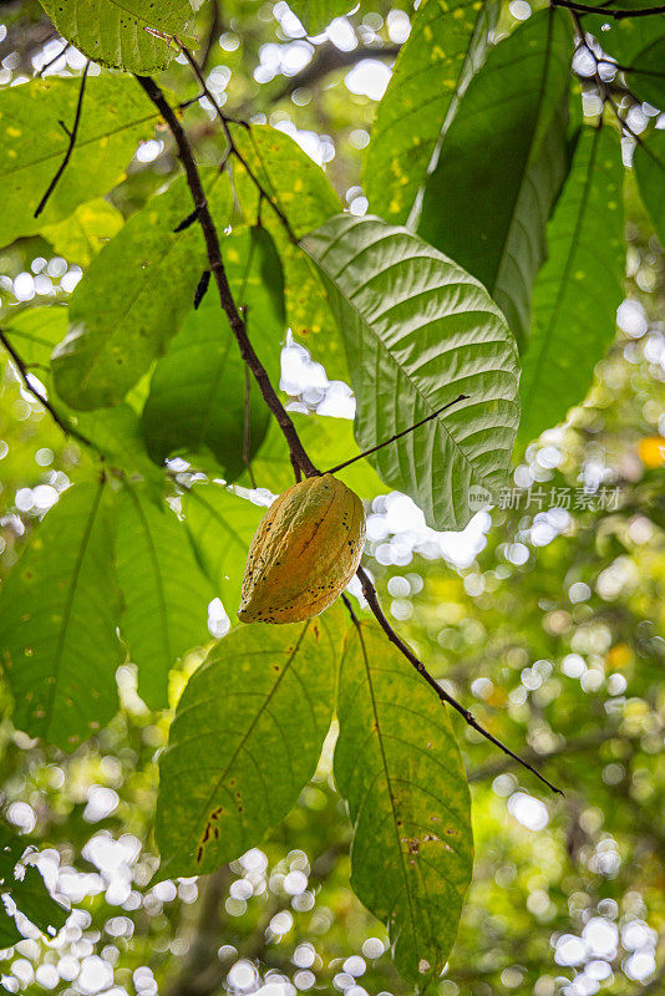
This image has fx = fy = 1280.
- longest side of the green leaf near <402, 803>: 11.4 in
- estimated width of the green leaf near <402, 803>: 3.8 in
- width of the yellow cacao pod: 3.0 in
